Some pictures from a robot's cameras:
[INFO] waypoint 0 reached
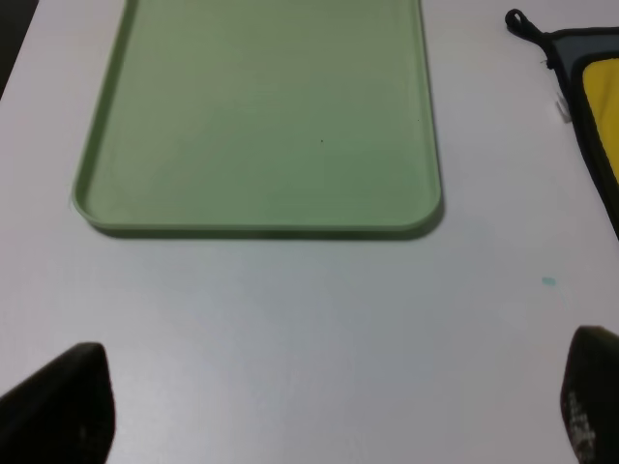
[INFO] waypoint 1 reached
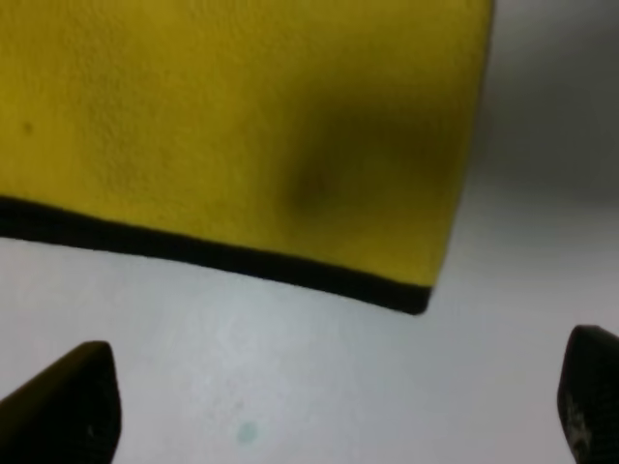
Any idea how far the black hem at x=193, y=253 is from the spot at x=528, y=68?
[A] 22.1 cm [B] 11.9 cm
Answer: B
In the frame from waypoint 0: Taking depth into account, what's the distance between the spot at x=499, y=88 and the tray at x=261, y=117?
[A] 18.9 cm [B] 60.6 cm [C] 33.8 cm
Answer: A
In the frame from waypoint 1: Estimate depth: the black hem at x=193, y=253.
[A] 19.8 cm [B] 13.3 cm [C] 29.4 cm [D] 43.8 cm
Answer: A
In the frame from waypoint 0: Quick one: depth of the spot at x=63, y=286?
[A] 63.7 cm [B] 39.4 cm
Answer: B
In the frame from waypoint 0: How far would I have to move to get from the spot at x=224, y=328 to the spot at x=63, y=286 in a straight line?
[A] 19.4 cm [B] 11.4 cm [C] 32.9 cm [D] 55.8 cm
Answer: B
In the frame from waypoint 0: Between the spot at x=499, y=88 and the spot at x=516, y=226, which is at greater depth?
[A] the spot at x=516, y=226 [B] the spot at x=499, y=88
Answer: B
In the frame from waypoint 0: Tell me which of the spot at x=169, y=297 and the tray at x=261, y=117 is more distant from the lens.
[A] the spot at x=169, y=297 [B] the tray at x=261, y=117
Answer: B
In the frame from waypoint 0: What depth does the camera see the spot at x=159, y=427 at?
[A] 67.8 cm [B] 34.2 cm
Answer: B
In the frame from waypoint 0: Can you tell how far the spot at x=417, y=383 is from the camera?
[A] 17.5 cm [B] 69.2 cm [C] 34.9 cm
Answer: C
